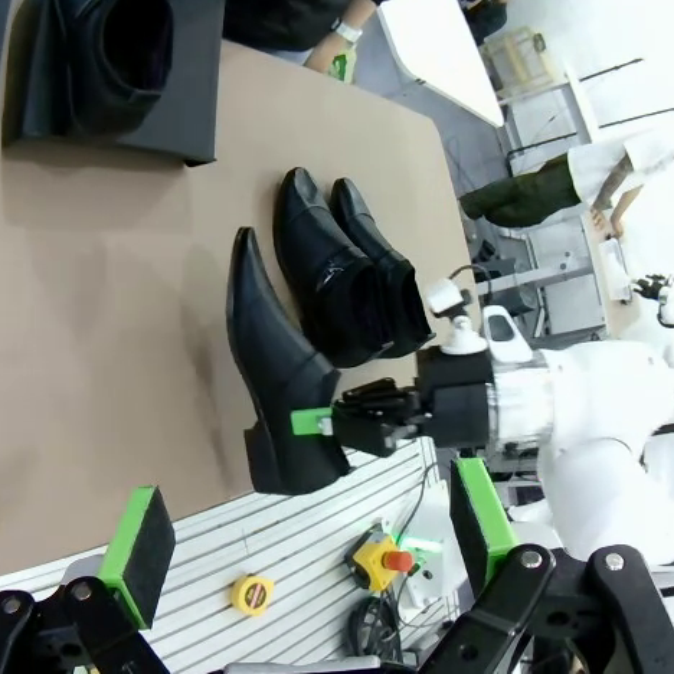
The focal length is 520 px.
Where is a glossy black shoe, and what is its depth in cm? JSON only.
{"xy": [403, 303], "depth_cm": 70.2}
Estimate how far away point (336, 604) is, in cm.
82.1
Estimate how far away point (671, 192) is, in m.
2.88
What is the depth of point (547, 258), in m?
3.55
